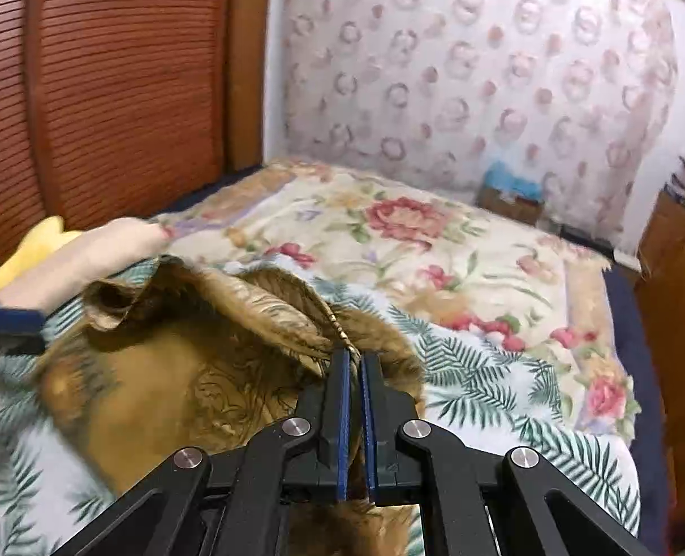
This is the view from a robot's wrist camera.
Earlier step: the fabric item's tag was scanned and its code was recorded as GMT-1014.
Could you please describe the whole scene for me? Two black gripper jaws are holding a golden-brown patterned cloth above a bed. The bed has a floral cover and a white cover with green leaves on it. A patterned curtain hangs in the background, and there is reddish-brown slatted wood on the left.
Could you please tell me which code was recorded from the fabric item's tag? GMT-1014
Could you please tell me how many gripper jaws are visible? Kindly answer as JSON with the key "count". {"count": 2}
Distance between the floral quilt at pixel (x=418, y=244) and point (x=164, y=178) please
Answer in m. ~0.85 m
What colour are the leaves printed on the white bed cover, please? Green
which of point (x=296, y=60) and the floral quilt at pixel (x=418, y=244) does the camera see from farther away point (x=296, y=60)
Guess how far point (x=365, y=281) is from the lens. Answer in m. ~0.79 m
